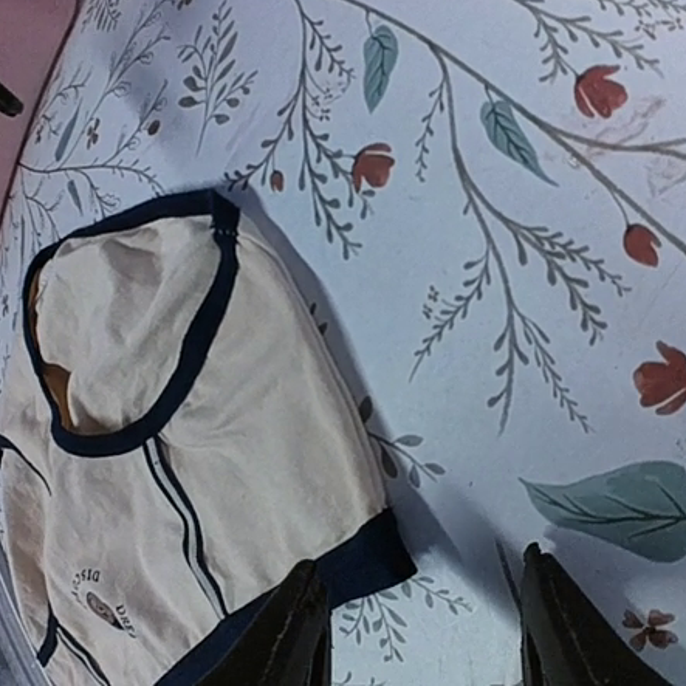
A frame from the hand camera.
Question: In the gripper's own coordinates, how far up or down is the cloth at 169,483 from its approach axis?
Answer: down 2.6 cm

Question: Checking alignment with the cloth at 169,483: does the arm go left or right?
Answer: left

